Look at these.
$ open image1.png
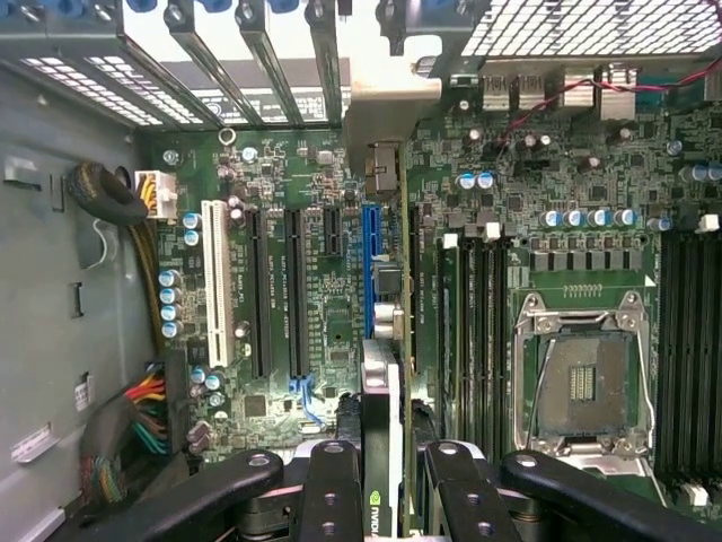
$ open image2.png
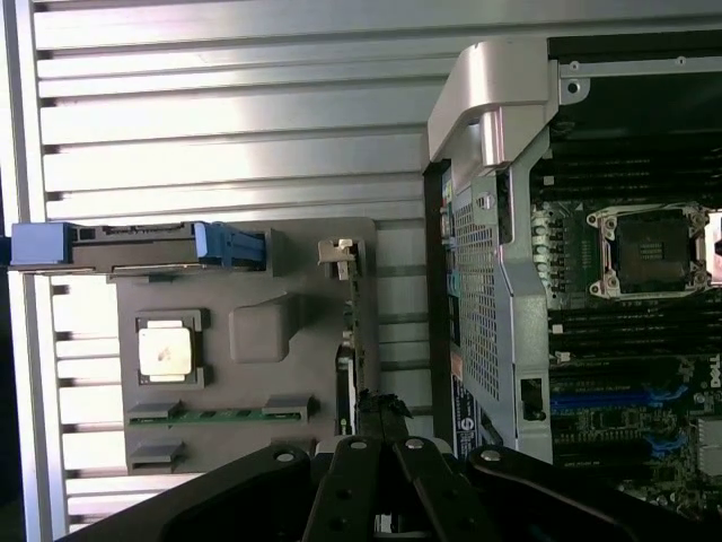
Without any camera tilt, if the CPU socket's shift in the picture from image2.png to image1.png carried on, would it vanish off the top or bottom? Bottom
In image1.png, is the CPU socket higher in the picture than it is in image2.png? No
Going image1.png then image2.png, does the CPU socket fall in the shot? No
